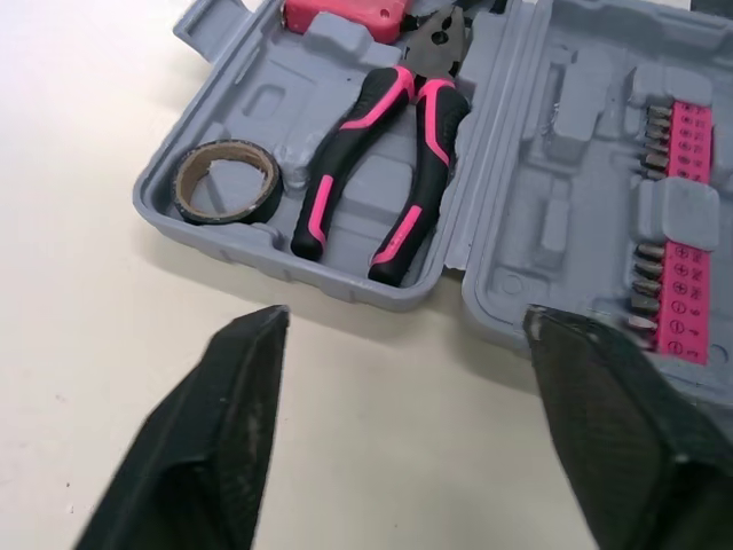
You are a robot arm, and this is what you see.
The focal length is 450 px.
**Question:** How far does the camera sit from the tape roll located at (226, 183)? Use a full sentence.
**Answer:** Relative to the camera, the tape roll located at (226, 183) sits at a depth of 18.0 cm.

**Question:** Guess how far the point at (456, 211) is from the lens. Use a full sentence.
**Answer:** The camera sees the point at (456, 211) at a depth of 16.7 cm.

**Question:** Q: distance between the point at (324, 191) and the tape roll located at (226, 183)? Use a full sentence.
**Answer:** Measured in 3D, the distance from the point at (324, 191) to the tape roll located at (226, 183) is 4.3 cm.

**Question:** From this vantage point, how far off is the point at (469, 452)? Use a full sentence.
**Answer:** Looking through the camera, the point at (469, 452) is about 14.9 cm away.

